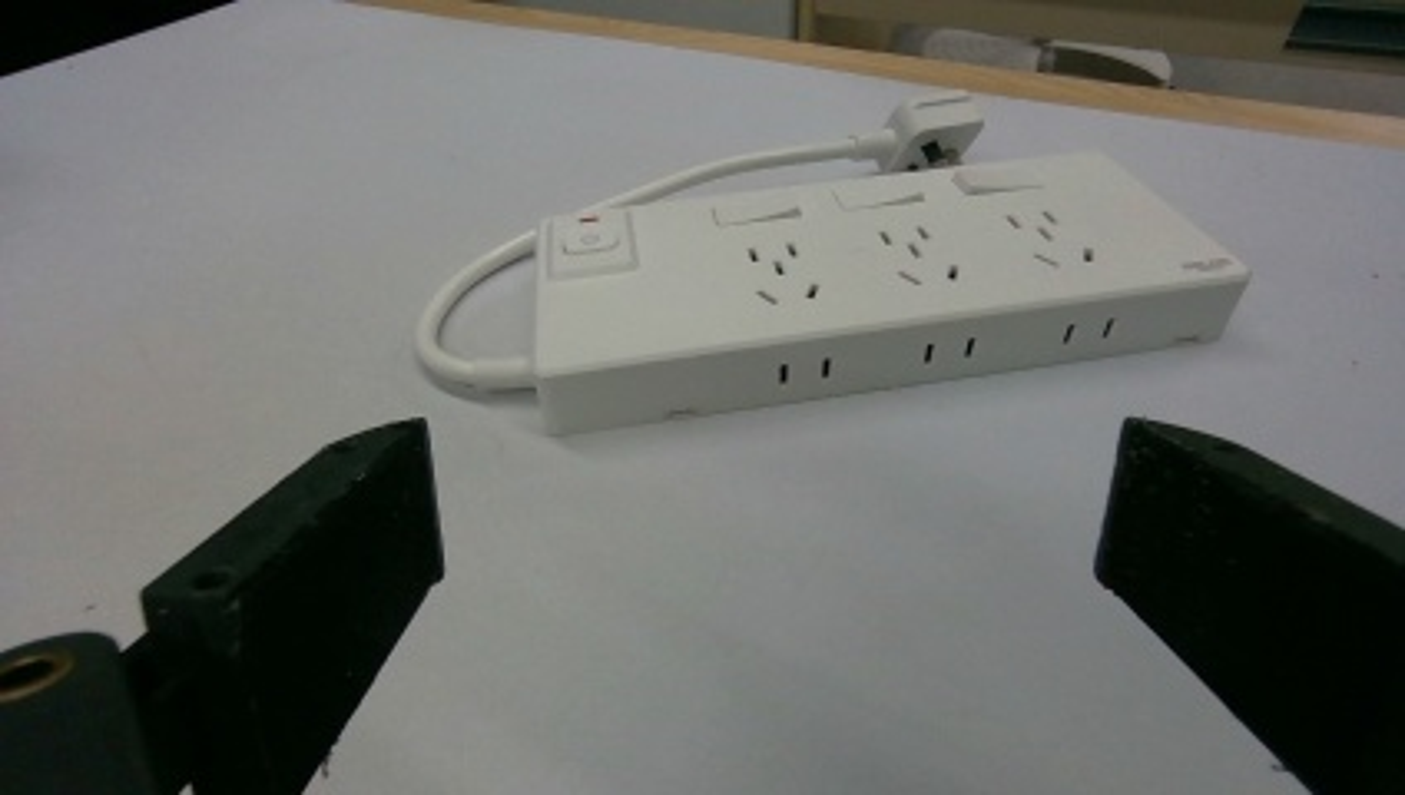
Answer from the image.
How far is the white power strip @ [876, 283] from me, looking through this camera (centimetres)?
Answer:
Around 21.8 centimetres.
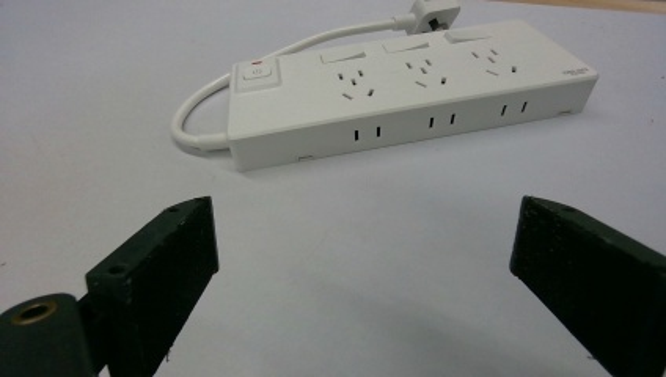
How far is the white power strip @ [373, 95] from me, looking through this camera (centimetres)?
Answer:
Around 19.6 centimetres.
